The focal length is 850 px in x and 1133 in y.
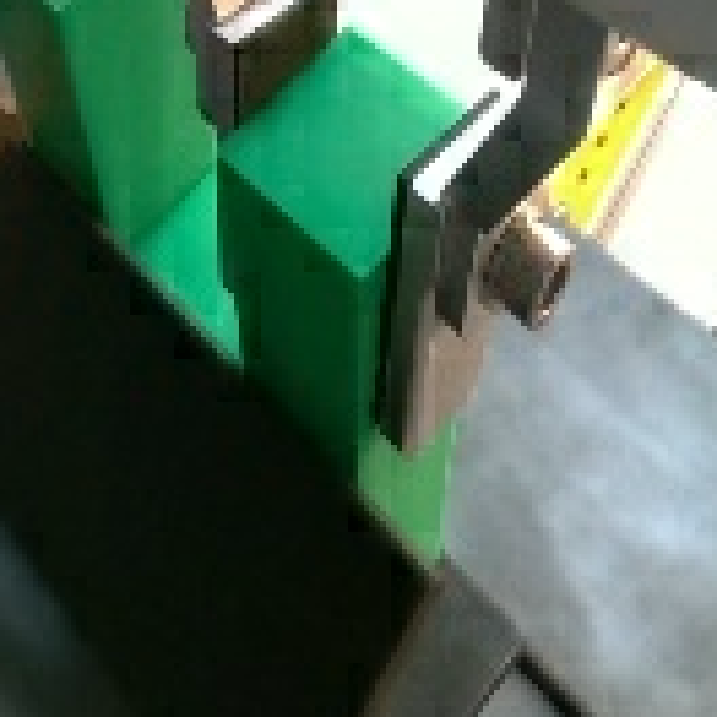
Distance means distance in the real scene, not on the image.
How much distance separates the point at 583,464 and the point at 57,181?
0.956 feet

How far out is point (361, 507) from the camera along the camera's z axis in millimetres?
134

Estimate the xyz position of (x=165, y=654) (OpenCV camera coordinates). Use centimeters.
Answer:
(-3.4, 3.9, 14.6)

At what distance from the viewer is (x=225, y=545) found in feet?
0.471

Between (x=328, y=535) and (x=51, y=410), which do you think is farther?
(x=51, y=410)

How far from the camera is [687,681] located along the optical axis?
0.345m

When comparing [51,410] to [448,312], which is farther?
[51,410]

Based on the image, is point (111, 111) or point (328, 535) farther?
point (111, 111)

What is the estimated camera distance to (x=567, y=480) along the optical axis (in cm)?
39.9

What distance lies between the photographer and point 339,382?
5.20 inches

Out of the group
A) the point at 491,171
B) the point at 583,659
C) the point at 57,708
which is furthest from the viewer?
the point at 583,659

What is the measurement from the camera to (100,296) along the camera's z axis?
0.535 feet

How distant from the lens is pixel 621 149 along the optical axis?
0.571 meters

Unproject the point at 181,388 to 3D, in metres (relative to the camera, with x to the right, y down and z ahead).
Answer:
(-0.032, 0.004, 0.152)

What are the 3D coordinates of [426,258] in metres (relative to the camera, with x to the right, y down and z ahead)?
(0.009, -0.010, 0.114)

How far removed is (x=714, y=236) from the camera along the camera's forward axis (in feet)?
1.914

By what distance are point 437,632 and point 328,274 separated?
99mm

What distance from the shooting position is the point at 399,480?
6.14 inches

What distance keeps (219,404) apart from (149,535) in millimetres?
23

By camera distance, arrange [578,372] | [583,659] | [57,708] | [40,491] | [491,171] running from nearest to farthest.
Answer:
[491,171], [57,708], [40,491], [583,659], [578,372]

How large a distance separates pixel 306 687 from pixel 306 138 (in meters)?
0.064
